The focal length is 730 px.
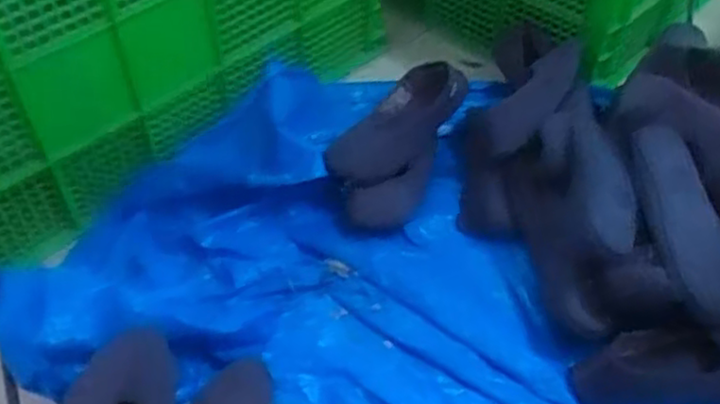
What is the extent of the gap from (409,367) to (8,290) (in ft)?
1.559

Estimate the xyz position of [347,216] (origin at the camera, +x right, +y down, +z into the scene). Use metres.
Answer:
(-0.019, 0.021, 1.062)

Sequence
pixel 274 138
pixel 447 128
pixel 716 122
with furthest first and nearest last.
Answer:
pixel 447 128
pixel 274 138
pixel 716 122

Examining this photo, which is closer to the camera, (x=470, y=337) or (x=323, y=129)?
(x=470, y=337)

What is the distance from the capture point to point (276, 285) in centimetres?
98.8

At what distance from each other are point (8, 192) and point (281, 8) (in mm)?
483

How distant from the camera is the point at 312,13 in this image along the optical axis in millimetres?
1189

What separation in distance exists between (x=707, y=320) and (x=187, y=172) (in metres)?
0.718

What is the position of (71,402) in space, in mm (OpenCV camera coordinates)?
(-298, 208, 756)

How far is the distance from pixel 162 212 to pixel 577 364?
0.597 metres

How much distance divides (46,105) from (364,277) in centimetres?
46.5

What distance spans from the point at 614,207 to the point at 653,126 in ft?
0.418

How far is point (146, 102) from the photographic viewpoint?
101.3 centimetres

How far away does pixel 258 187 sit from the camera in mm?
1061

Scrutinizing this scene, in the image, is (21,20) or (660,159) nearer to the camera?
(21,20)

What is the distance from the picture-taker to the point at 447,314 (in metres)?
0.966

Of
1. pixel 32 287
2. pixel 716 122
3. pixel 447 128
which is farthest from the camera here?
pixel 447 128

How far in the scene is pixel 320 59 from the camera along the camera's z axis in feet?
4.285

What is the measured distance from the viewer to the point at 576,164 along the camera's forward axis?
98.7cm

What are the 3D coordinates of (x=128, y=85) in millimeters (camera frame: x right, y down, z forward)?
(-310, -156, 976)

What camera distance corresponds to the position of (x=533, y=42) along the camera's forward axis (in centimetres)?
129.3

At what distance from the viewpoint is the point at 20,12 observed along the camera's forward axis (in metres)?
0.818
